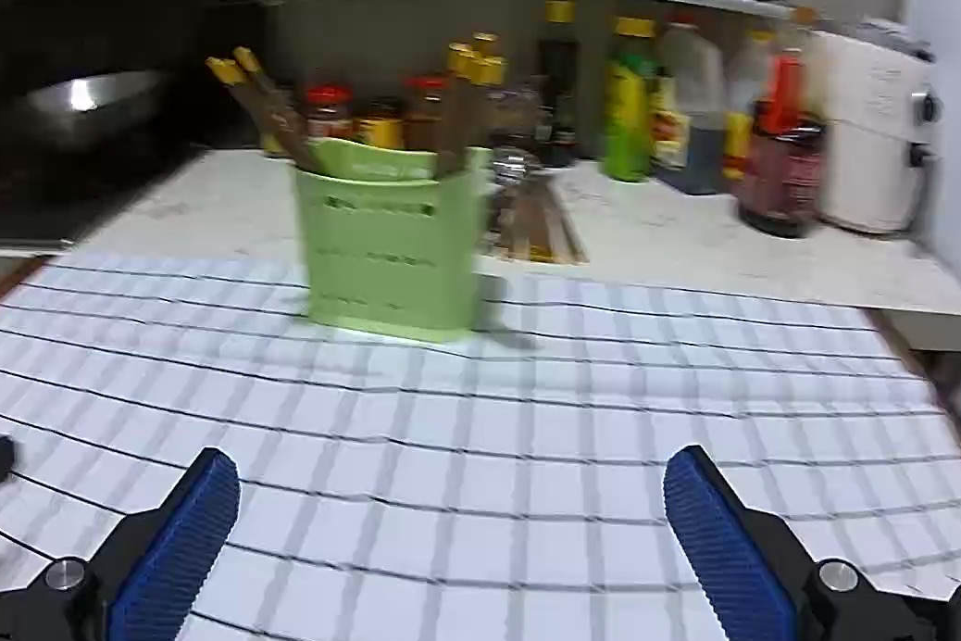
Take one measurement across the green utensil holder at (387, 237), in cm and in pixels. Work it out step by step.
Real size: about 13.1 cm
Edge pixels: (300, 235), (475, 246)
Size in pixels = sqrt((475 - 300)^2 + (246 - 235)^2) = 175 px
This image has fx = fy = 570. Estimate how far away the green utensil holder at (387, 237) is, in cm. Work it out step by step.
Distance from the camera = focal length * real size / size in pixels = 570 * 13.1 / 175 = 42.7 cm
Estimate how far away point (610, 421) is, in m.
0.359
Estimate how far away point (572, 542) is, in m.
0.277
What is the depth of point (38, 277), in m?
0.525
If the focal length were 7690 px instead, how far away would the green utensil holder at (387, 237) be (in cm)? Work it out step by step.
Distance from the camera = focal length * real size / size in pixels = 7690 * 13.1 / 175 = 575.7 cm
